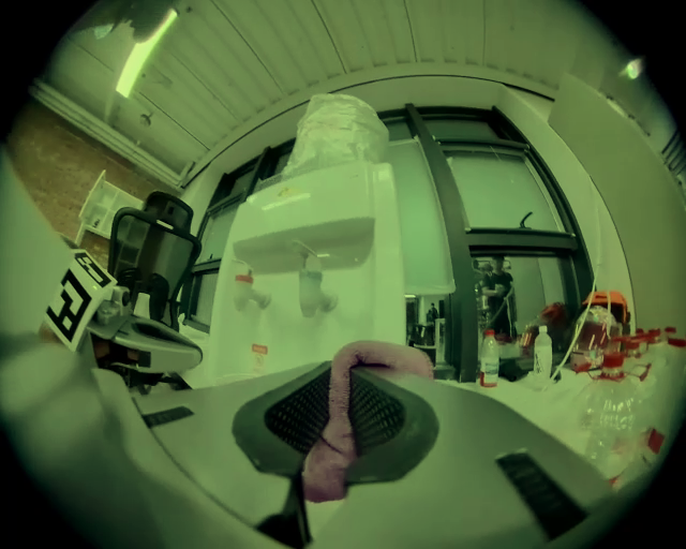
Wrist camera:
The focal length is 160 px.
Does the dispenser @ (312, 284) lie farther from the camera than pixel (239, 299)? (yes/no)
No
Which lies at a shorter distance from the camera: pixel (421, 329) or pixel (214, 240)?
Pixel (421, 329)
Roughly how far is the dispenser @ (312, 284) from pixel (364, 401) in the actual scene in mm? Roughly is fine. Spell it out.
One hundred seventeen millimetres
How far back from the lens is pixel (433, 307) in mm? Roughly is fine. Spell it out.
Seven hundred ninety-seven millimetres
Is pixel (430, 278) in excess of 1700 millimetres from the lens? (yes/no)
No
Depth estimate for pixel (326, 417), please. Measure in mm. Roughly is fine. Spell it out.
Eighty-nine millimetres
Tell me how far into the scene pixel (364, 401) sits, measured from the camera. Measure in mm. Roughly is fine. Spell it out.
Seventy-eight millimetres
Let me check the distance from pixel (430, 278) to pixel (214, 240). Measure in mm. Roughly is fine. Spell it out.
Two thousand sixty-two millimetres
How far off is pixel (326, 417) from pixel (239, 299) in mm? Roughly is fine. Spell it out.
One hundred seventy-five millimetres
